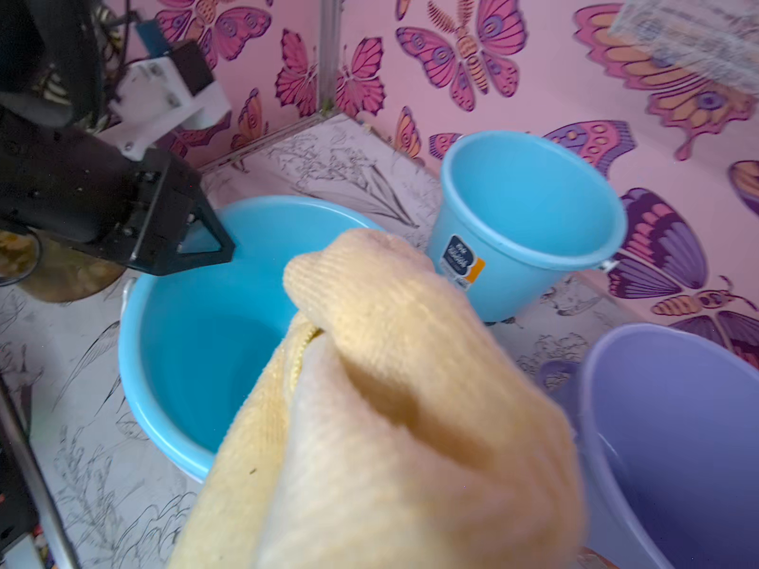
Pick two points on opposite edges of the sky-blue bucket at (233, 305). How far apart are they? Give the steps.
True size: about 19.6 cm
Edges: (139, 424), (298, 197)
Apparent size = sqrt((298 - 139)^2 + (424 - 197)^2) = 277 px
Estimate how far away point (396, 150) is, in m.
0.709
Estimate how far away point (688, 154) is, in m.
0.411
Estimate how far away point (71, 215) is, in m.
0.173
